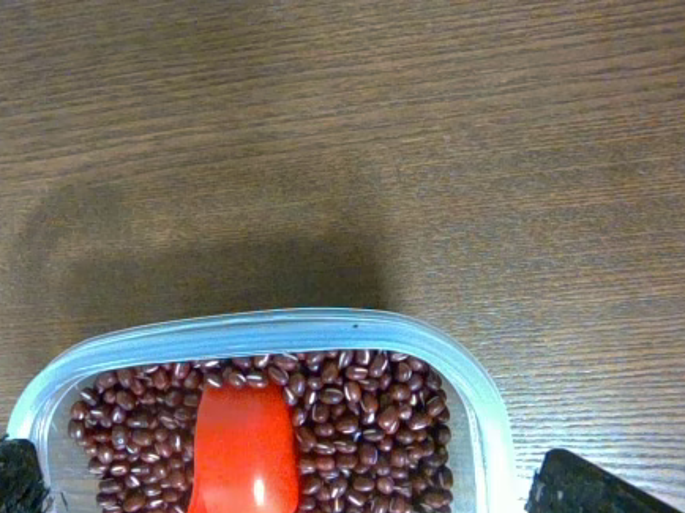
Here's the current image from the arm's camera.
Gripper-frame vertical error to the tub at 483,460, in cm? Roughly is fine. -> 4 cm down.
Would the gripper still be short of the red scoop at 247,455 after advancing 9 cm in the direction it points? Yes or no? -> No.
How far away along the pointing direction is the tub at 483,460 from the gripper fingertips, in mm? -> About 45 mm.
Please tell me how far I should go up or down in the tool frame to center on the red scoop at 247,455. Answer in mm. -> 50 mm down.
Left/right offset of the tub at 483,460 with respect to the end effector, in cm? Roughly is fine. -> 6 cm to the right.
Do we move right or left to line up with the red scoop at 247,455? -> Left.
